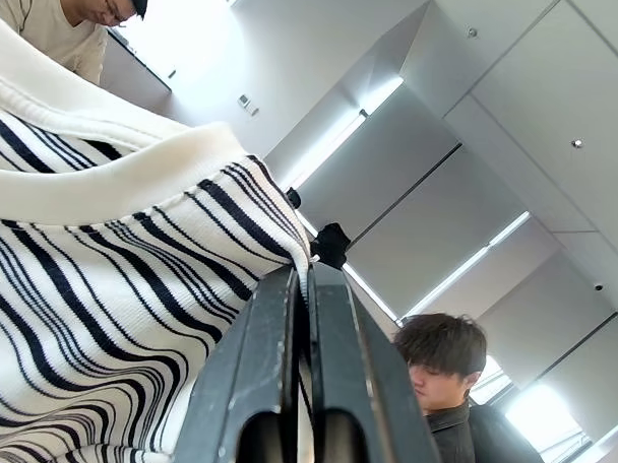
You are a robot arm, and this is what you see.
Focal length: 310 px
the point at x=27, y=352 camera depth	4in.
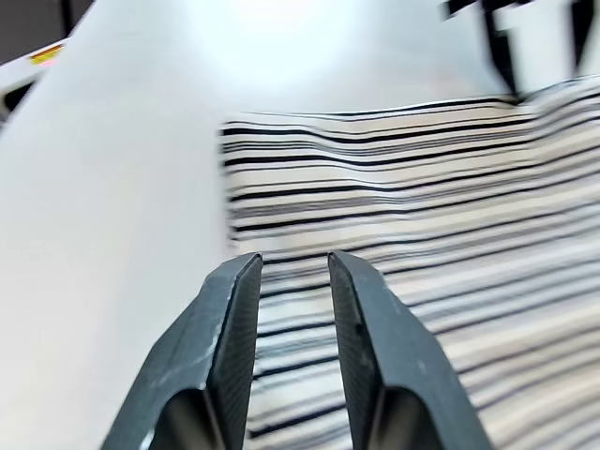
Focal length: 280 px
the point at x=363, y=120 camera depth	8in.
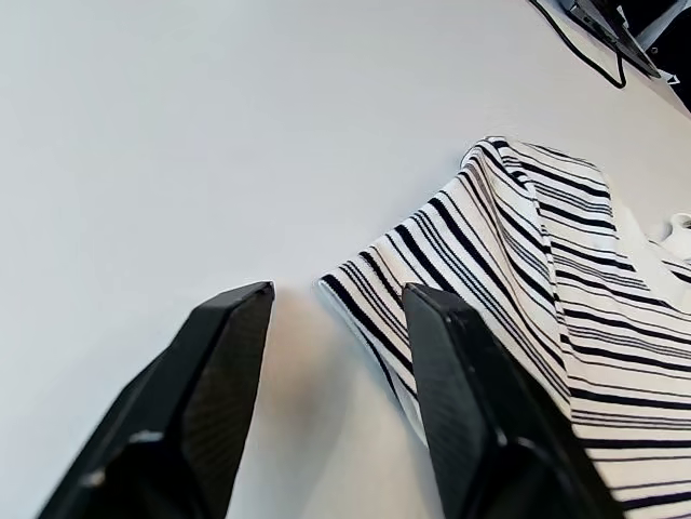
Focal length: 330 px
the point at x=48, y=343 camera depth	3in.
